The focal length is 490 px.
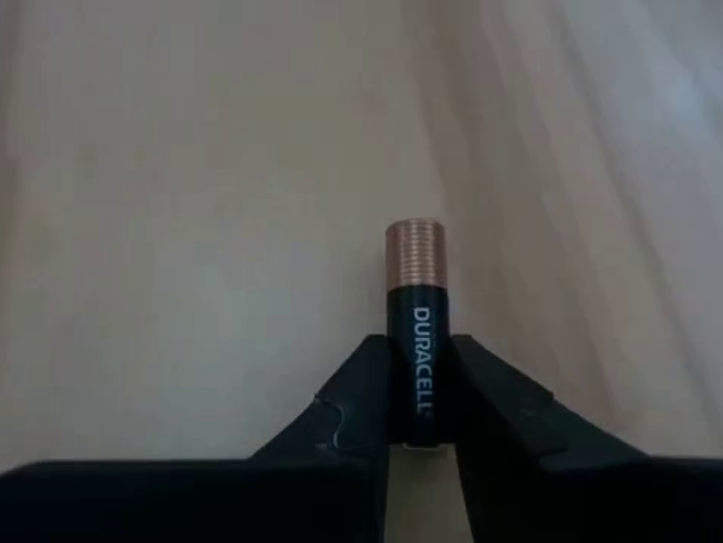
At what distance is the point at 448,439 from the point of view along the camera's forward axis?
0.09 metres

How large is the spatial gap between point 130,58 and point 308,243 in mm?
79

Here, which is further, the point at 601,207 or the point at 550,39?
the point at 550,39

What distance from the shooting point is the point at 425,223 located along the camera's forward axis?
4.21 inches

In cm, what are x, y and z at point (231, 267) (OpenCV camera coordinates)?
(-3.1, -0.1, 11.7)

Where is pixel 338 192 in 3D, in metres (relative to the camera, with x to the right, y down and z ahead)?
(-0.006, -0.020, 0.126)

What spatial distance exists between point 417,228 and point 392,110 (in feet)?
0.15

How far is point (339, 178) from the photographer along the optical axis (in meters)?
0.13

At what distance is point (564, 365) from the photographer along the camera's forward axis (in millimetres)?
111

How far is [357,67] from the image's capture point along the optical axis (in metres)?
0.14

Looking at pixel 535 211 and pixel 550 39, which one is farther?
pixel 550 39

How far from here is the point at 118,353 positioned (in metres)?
0.11

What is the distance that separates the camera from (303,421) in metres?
0.07

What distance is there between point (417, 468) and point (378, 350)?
2.8 cm

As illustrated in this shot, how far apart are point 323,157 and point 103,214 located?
2.24 inches

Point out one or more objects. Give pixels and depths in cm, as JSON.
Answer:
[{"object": "single battery", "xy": [414, 326], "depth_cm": 9.7}]

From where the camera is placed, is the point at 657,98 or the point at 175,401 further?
the point at 657,98

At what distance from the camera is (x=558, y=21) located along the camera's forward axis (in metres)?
0.15
